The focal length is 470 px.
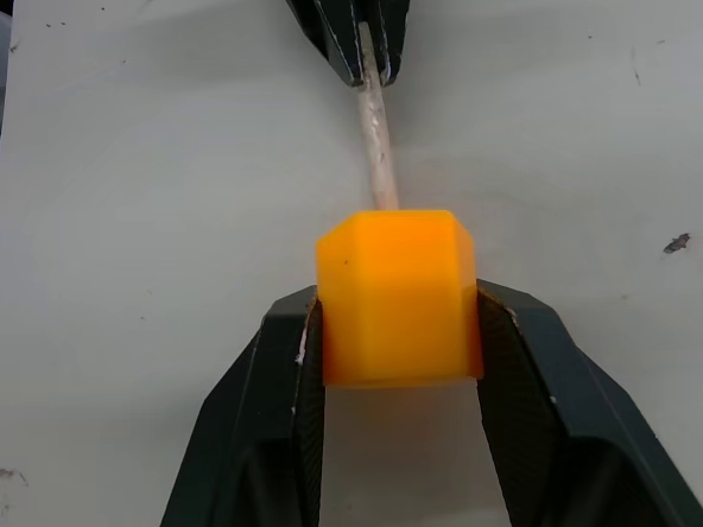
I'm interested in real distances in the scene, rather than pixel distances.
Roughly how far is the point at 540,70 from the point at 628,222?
0.146 feet

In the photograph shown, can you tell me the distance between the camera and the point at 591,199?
108 millimetres

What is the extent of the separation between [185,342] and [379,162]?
58 millimetres

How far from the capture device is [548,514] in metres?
0.064

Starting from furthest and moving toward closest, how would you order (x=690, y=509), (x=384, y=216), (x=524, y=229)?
(x=524, y=229), (x=384, y=216), (x=690, y=509)

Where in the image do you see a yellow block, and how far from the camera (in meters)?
[394, 293], 0.078 meters

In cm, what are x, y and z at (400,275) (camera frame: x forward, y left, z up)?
(7.8, -0.8, -0.2)

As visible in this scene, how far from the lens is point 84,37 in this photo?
0.426ft

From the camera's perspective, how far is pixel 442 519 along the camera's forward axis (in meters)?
0.081

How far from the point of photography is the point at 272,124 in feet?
0.385

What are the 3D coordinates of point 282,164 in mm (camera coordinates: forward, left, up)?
(114, 17, 24)

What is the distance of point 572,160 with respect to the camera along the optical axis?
111mm

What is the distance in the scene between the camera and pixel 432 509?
8.2cm

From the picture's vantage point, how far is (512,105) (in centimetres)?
11.5

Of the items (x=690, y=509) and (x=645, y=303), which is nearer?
(x=690, y=509)

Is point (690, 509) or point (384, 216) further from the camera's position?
point (384, 216)

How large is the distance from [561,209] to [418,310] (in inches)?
2.05

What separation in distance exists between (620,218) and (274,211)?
8.0 cm
